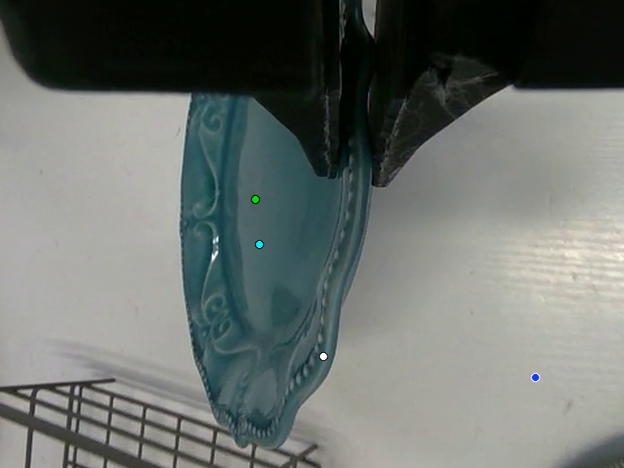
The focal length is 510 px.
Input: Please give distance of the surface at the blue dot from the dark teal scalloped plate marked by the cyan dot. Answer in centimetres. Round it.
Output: 18cm
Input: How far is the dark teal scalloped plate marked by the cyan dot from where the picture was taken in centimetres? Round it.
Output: 21cm
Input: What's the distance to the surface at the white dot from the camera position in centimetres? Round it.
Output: 13cm
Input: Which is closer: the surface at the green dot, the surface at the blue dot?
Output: the surface at the green dot
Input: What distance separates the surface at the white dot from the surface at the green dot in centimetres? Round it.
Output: 10cm
